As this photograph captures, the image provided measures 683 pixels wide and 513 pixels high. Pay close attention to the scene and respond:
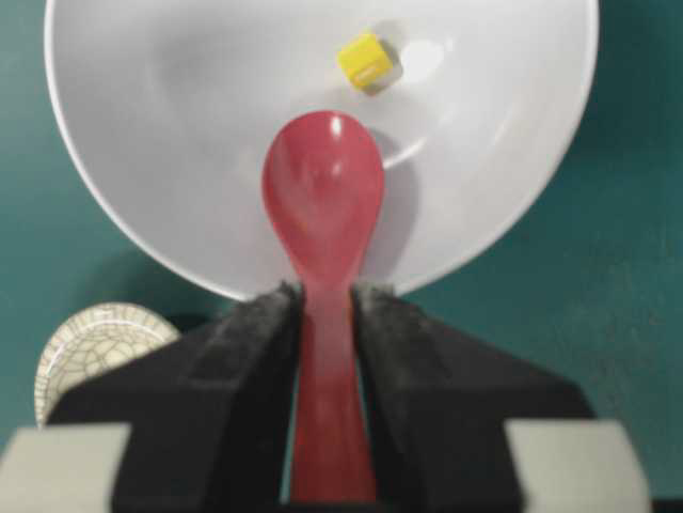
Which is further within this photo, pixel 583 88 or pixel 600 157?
pixel 600 157

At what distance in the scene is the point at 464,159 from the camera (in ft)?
0.716

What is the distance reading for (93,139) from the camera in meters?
0.201

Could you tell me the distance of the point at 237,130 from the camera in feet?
0.784

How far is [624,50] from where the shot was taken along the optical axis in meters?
0.241

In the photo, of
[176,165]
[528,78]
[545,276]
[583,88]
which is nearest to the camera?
[583,88]

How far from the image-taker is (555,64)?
192 millimetres

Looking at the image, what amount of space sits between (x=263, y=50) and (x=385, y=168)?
5.9 centimetres

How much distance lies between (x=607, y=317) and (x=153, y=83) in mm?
175

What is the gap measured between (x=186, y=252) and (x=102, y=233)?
81mm

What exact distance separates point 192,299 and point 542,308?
0.424ft

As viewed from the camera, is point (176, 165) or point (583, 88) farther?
point (176, 165)

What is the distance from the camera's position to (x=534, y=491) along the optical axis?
0.228 feet

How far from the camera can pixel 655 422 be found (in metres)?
0.246

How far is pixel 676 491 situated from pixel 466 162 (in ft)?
0.462

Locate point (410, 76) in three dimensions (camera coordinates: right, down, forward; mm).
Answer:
(25, -65, 238)

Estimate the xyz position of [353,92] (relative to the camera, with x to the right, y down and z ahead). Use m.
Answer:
(0.006, -0.060, 0.241)

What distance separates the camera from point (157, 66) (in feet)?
0.733

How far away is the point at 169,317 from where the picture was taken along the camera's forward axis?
0.264 metres

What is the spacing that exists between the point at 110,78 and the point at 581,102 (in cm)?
13.7

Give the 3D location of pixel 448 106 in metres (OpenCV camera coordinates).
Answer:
(0.037, -0.053, 0.231)

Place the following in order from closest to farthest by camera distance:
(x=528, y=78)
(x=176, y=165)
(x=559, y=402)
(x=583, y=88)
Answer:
(x=559, y=402)
(x=583, y=88)
(x=528, y=78)
(x=176, y=165)

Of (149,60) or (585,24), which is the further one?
(149,60)
